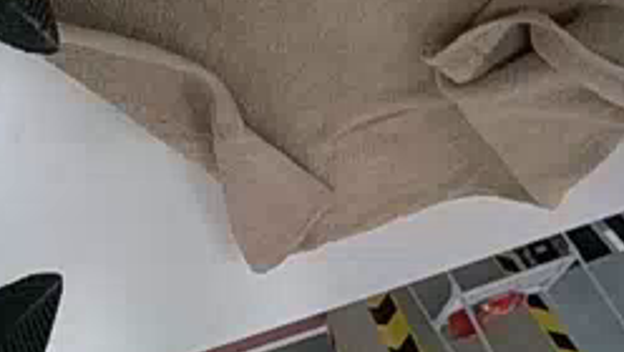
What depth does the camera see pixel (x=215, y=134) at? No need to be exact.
Approx. 32 cm.
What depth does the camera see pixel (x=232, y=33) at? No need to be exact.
Approx. 29 cm.
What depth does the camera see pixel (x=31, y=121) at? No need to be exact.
Approx. 28 cm.
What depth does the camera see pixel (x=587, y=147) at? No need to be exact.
Approx. 43 cm.
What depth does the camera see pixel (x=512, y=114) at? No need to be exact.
Approx. 39 cm.
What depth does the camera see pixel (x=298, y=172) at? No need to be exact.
Approx. 39 cm.
